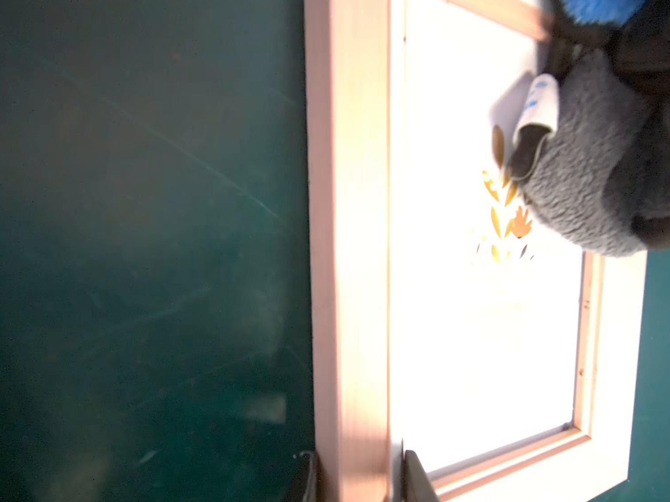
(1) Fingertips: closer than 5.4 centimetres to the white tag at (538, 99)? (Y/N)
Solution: N
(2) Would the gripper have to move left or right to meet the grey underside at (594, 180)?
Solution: right
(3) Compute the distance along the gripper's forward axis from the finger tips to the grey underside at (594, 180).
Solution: approx. 1.5 inches
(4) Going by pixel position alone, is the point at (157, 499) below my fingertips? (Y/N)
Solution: Y
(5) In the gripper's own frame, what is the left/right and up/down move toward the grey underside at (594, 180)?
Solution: 3.0 inches to the right, 2.7 inches up
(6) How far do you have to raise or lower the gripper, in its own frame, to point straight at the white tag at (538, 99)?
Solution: 3.6 inches up
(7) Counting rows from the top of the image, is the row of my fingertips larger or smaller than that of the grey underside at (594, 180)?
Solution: larger
